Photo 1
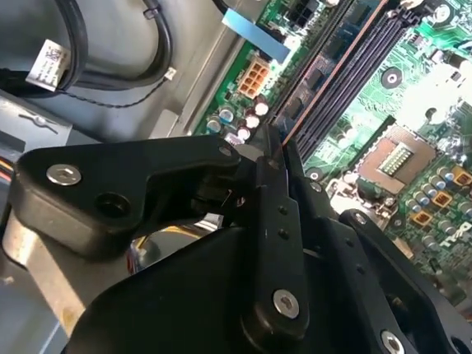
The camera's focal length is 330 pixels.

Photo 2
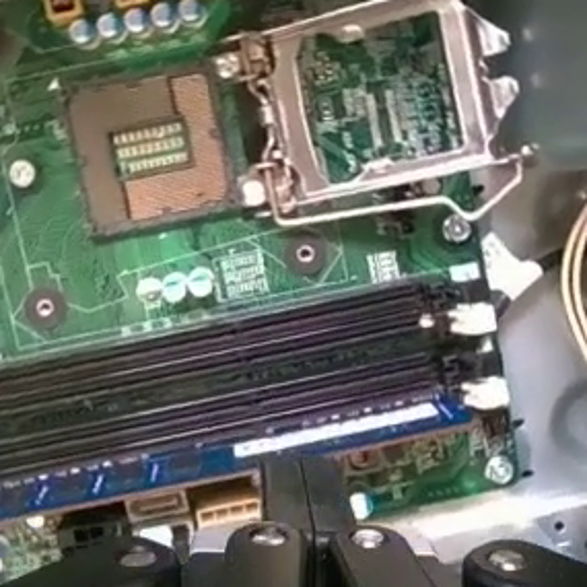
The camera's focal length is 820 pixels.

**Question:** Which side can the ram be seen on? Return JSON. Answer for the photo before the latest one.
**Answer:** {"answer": "right"}

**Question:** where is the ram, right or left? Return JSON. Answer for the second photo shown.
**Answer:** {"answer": "left"}

